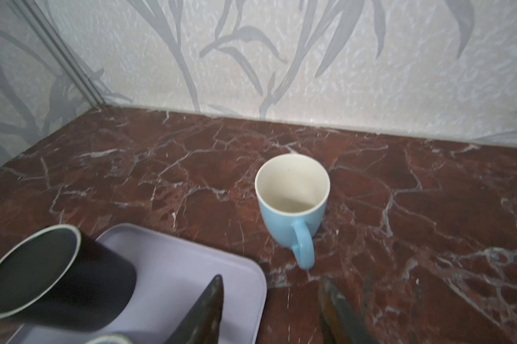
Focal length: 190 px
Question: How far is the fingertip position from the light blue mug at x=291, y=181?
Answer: 6.6 in

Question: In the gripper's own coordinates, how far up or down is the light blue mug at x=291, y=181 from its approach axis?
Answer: 1.4 in down

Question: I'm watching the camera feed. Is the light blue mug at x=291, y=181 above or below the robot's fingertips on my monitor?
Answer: above

